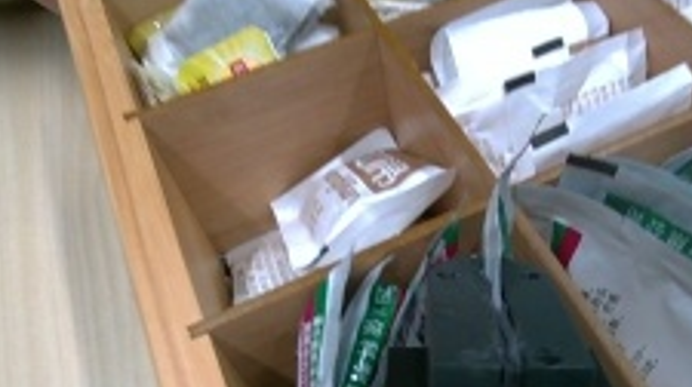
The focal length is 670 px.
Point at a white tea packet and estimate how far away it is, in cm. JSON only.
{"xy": [367, 195], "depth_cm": 16.9}
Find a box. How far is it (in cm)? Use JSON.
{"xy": [204, 152], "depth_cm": 18.8}
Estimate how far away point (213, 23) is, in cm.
20.7
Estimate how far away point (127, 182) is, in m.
0.16
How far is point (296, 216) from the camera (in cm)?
20.6
